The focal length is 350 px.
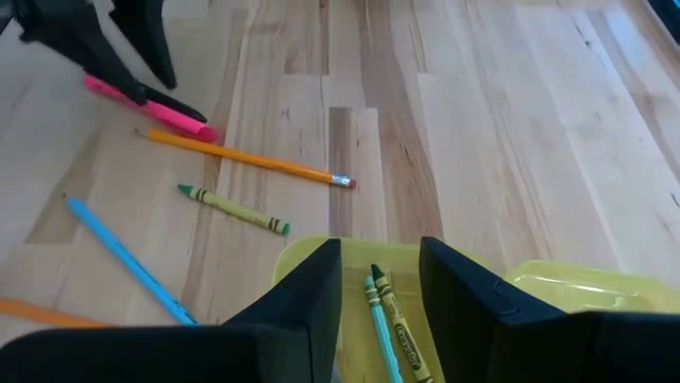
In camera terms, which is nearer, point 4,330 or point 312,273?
point 312,273

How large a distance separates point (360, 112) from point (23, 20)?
0.24 metres

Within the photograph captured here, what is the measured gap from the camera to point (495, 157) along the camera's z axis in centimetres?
30.9

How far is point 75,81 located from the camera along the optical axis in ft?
1.03

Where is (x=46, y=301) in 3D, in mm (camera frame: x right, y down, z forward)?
(-198, 71, 225)

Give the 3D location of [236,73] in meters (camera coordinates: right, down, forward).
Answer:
(-0.106, -0.116, 0.334)

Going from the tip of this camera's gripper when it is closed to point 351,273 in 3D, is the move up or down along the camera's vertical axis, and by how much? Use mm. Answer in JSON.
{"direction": "down", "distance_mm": 39}

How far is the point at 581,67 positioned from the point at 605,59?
0.123 ft

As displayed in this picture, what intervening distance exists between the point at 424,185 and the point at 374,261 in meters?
0.08

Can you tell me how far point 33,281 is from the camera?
0.755ft

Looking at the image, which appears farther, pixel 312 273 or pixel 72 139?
pixel 72 139

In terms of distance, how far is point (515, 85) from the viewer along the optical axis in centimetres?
35.5

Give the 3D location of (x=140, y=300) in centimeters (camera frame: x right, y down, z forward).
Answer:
(-13.8, 7.2, 23.0)

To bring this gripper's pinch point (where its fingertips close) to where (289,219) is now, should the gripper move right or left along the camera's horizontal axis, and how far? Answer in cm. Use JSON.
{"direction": "left", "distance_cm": 5.4}

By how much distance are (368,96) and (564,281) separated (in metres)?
0.23

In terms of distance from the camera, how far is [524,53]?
380 mm

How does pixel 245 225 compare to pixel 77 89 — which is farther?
pixel 77 89

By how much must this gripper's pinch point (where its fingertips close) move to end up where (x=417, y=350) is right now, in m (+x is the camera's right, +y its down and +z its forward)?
(0.035, 0.083, 0.113)

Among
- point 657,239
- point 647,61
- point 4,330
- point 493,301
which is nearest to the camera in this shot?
point 493,301

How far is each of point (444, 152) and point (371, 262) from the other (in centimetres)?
12.5

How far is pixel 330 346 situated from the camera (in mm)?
81

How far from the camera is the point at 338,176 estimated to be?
0.923ft

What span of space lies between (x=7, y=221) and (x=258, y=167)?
7.16 inches

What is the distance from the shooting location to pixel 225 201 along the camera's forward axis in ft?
0.87

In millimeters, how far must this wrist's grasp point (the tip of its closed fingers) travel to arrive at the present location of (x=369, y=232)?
158

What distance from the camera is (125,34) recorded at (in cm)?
28.1

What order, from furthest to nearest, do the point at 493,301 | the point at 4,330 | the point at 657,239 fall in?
the point at 657,239 > the point at 4,330 > the point at 493,301
